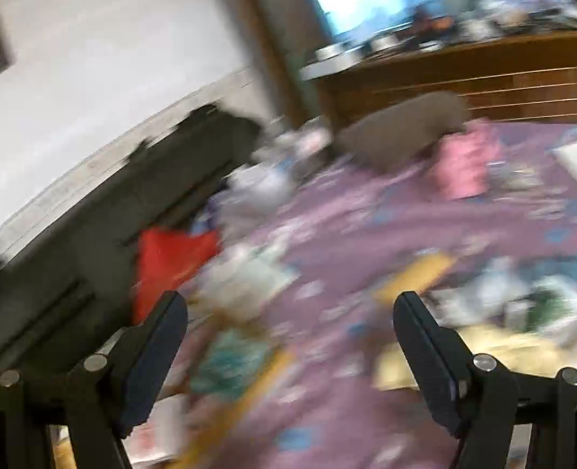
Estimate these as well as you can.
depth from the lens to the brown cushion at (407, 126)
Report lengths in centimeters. 50.5 centimeters
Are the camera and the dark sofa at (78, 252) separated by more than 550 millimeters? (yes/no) yes
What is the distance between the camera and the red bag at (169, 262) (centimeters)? 89.5 centimeters
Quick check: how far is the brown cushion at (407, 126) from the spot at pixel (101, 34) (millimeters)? 1397 millimeters
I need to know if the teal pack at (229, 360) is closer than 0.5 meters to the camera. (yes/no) yes
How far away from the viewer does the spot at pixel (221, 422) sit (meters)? 0.237 meters
